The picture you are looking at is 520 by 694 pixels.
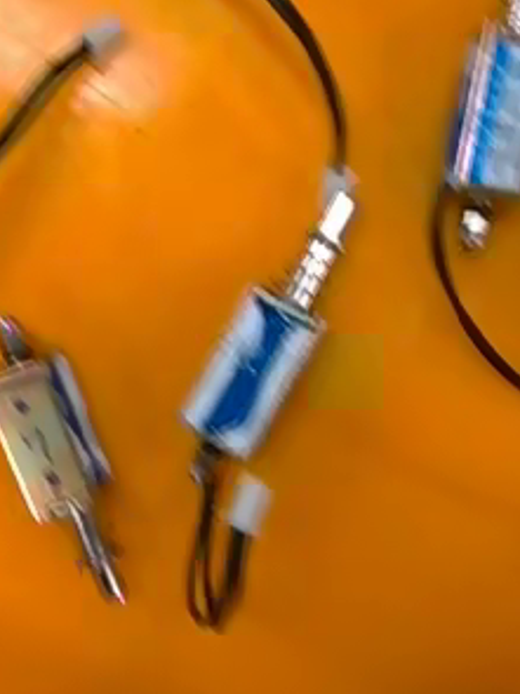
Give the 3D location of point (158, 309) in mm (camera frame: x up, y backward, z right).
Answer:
(7, -184, -20)

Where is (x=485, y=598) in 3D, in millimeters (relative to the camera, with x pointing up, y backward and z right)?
(-53, -198, 47)

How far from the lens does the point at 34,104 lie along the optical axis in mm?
177

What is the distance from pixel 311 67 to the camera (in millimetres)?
181

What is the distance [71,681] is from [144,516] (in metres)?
0.040

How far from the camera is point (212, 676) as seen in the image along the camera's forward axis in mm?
196

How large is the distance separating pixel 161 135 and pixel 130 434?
60 millimetres

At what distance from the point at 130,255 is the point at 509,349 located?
78mm

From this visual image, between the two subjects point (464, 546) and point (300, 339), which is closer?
point (300, 339)

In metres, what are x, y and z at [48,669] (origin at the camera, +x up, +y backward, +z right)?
(-0.069, -0.193, -0.045)

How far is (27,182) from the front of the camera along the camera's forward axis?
0.587 feet

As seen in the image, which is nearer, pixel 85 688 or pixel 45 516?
pixel 45 516

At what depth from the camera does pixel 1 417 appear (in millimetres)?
170

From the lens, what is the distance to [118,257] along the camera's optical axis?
0.598 ft

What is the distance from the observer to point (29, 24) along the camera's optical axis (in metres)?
0.175

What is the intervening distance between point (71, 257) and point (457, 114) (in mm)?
79

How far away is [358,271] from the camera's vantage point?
186 mm

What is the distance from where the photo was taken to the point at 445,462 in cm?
19.3

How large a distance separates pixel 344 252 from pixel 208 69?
0.145 feet

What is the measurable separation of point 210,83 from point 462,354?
0.239 ft
